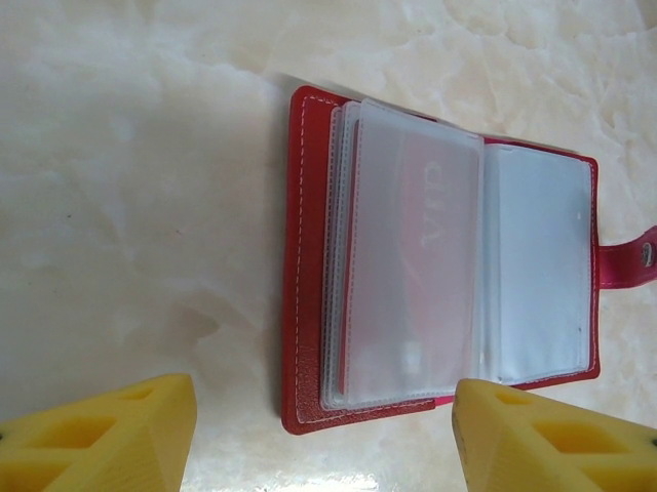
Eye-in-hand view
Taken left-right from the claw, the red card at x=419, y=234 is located 0.032 m right.
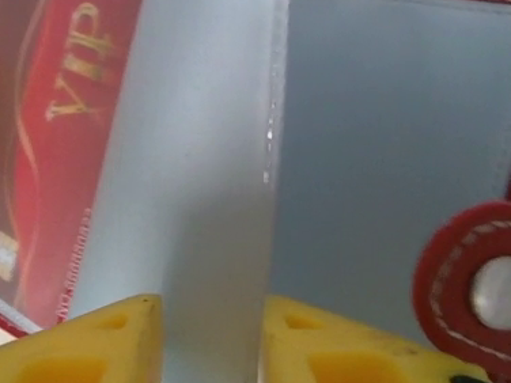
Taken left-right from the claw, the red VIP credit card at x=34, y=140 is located 0.042 m left.
